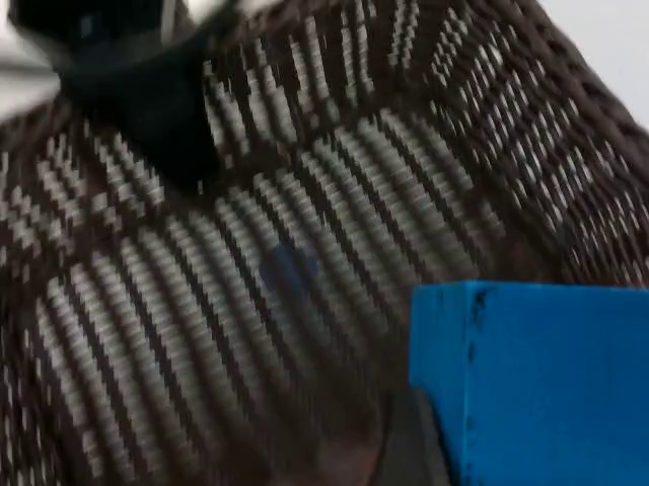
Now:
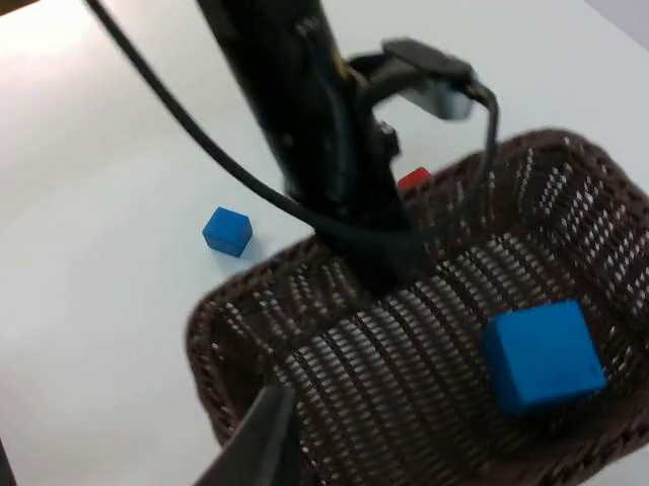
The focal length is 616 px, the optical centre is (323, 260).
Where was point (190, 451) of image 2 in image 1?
out of view
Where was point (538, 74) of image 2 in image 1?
out of view
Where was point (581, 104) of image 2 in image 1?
out of view
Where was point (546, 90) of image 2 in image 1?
out of view
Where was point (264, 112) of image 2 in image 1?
moved
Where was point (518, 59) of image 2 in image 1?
out of view
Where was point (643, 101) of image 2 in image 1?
out of view
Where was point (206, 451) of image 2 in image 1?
out of view
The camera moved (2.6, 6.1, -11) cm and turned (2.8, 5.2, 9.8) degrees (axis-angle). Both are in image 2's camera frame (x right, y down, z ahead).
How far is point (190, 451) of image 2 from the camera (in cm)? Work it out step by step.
Same point in image 1: out of view, so can't triangulate
Depth ≈ 45.1 cm
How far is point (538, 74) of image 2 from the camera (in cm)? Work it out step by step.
Same point in image 1: out of view, so can't triangulate
Depth ≈ 63.0 cm
